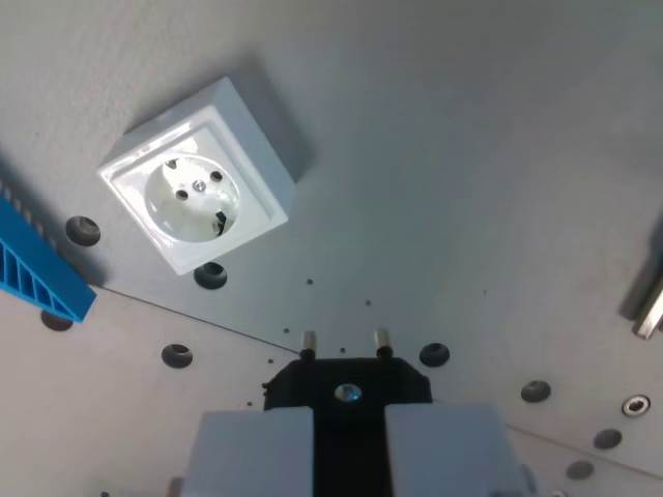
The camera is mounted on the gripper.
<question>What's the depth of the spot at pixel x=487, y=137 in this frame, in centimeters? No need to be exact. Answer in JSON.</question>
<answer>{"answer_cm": 31}</answer>
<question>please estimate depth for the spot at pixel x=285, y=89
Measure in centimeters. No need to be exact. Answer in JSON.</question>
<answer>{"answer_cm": 30}</answer>
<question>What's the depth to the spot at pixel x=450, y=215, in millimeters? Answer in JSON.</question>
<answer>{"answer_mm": 333}</answer>
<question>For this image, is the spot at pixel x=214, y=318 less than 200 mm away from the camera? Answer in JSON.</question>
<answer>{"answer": false}</answer>
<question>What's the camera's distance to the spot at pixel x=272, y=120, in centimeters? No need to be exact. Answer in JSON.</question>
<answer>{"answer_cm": 31}</answer>
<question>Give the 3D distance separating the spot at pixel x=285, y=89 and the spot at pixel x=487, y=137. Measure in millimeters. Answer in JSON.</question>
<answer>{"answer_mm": 99}</answer>
